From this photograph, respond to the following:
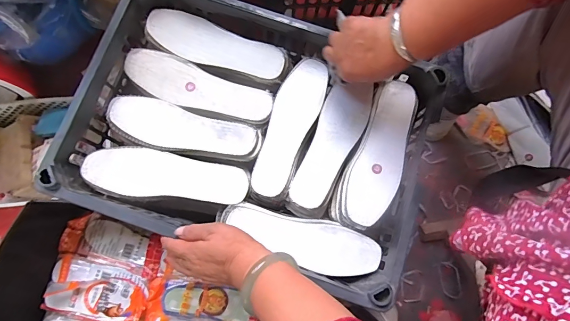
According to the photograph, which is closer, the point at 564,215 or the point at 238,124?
the point at 564,215

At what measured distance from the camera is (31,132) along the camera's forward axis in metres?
0.67

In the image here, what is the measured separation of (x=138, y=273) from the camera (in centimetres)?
65.2

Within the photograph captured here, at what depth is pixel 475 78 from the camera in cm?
53.4

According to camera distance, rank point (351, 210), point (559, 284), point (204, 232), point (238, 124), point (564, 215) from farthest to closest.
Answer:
point (238, 124) → point (351, 210) → point (204, 232) → point (564, 215) → point (559, 284)

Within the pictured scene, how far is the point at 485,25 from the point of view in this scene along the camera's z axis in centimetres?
33.5

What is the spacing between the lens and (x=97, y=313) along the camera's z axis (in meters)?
0.63

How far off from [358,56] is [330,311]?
0.942 ft

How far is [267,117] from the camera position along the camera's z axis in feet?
1.77

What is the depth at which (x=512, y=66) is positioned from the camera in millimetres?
450

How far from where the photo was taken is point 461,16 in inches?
13.15

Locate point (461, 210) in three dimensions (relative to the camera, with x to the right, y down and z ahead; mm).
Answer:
(373, 104, 729)

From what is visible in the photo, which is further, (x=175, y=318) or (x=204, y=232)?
(x=175, y=318)

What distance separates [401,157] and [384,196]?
6.3 centimetres

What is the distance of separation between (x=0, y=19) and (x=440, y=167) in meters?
0.85

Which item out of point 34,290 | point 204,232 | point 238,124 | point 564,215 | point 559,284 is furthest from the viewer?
point 34,290

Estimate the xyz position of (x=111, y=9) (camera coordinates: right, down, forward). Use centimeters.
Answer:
(-32.5, -28.2, 65.4)

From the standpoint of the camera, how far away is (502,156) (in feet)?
2.48

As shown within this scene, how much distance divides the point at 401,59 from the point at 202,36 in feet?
1.04

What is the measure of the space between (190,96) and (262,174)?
0.17m

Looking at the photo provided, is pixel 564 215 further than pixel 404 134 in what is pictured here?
No

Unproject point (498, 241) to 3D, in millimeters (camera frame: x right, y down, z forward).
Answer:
(162, 62, 262)

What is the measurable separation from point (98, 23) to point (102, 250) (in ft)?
1.39
